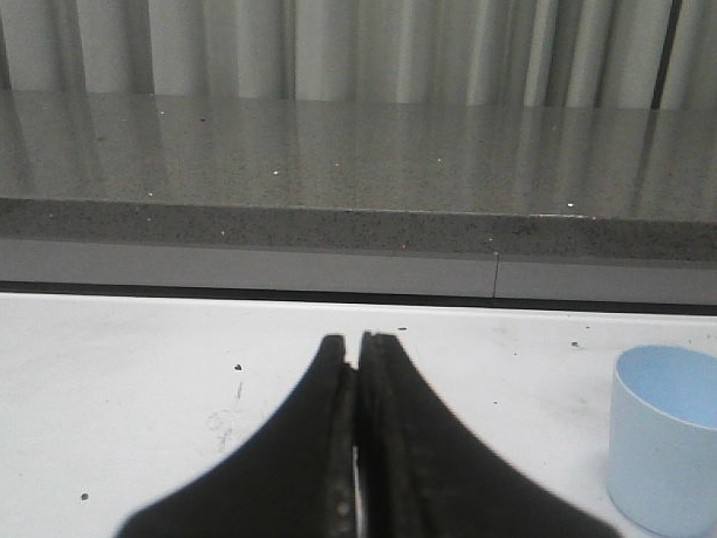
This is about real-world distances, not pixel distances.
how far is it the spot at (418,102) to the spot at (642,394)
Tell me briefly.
Around 87.4 cm.

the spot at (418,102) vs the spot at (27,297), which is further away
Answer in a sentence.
The spot at (418,102) is more distant.

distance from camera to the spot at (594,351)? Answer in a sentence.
It's roughly 48.3 cm from the lens.

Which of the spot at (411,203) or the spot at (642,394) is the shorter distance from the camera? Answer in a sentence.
The nearer one is the spot at (642,394).

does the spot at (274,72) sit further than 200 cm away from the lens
Nope.

